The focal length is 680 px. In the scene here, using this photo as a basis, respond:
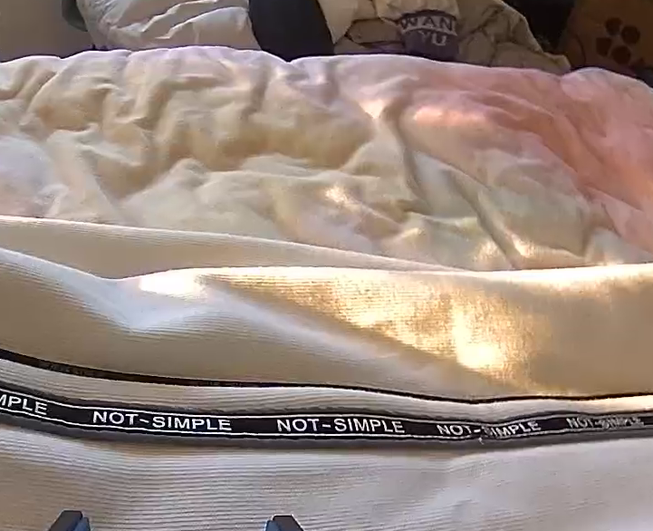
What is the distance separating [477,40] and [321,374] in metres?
1.04

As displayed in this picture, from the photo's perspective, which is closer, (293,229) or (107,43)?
(293,229)

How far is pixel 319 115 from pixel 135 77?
4.93 inches

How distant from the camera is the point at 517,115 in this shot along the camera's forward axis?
0.50m

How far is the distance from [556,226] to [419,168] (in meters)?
0.09

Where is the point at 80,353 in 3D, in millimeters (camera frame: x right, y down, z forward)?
(-68, 24, 177)

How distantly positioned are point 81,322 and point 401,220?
0.22 m

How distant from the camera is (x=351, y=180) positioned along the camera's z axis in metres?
0.38

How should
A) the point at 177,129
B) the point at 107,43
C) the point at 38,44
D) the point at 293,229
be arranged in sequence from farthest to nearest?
the point at 38,44 → the point at 107,43 → the point at 177,129 → the point at 293,229

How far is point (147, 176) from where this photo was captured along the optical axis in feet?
1.16

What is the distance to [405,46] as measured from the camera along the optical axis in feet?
3.48

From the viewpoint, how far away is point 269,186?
1.180 ft

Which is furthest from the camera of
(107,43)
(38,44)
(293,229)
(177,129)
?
(38,44)

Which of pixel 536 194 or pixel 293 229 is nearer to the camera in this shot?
pixel 293 229

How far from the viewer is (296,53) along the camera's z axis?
1.00 meters

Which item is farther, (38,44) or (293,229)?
(38,44)

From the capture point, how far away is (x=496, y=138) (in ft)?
1.50

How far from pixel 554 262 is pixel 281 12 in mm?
770

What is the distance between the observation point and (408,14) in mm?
1046

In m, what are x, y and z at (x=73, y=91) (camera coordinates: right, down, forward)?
(-0.157, -0.116, 0.402)

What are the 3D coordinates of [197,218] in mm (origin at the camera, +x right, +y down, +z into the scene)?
(-62, -23, 322)

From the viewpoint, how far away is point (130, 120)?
39.1 centimetres

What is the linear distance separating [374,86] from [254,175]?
156mm
